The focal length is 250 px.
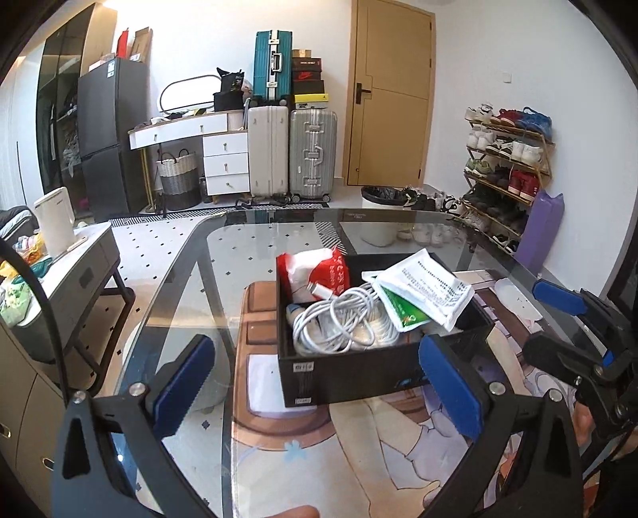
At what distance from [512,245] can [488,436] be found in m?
1.680

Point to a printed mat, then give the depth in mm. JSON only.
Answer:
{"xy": [359, 450], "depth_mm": 144}

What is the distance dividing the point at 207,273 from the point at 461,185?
7.270 feet

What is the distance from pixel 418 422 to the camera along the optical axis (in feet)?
0.527

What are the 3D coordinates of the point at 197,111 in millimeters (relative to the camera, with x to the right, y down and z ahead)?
(-869, -1115, 1375)

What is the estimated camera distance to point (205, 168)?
1.606 metres

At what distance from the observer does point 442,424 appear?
15.7cm

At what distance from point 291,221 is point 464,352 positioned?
42.1cm

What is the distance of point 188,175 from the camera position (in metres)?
1.652

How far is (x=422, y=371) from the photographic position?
171mm

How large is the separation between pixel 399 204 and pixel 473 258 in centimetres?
80.6

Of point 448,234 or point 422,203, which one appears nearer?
point 448,234

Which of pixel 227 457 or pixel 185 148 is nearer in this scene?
pixel 227 457

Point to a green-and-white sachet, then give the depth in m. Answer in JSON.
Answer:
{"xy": [403, 312], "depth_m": 0.186}

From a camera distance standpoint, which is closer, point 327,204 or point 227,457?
point 227,457

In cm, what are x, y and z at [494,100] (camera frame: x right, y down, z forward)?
(137.4, -127.3, 118.4)

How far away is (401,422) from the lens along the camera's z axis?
0.535 ft

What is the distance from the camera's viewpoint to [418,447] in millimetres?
141

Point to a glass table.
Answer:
[255,239]

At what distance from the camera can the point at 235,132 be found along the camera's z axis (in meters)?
1.506
